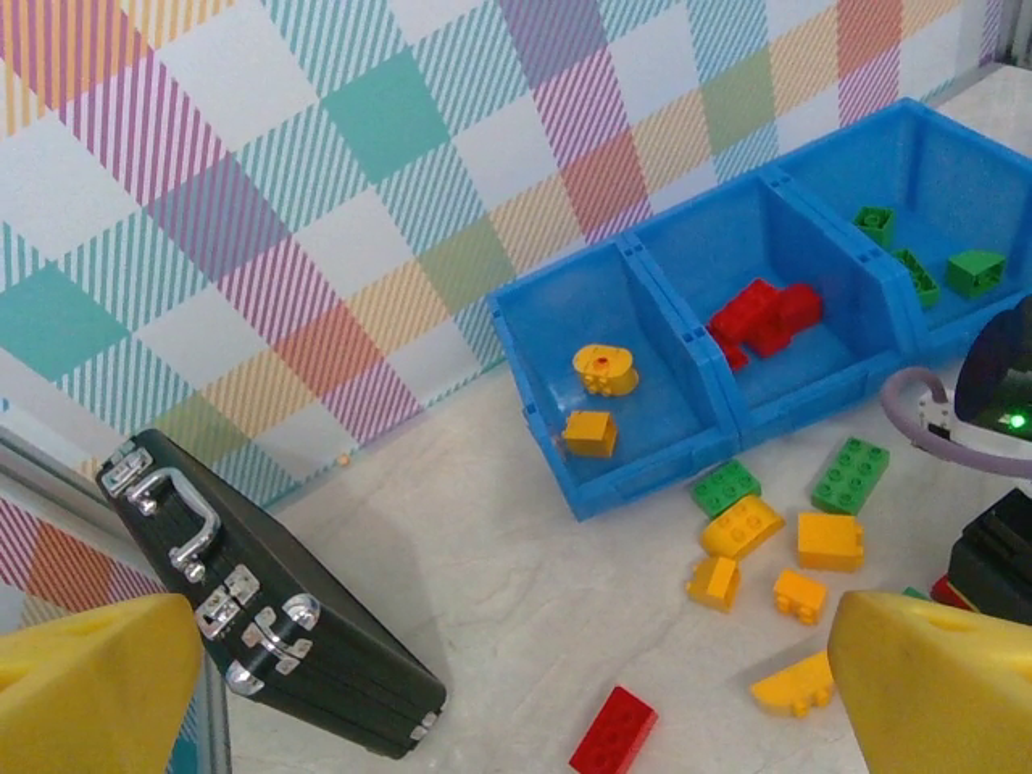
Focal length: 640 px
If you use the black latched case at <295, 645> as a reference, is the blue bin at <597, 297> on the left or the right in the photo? Right
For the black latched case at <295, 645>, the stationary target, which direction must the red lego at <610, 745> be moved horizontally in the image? Left
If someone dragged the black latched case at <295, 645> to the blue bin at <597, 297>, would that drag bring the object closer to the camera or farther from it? Farther
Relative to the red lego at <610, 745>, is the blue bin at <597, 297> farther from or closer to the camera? Farther
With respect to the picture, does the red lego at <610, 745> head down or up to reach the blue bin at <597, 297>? Up
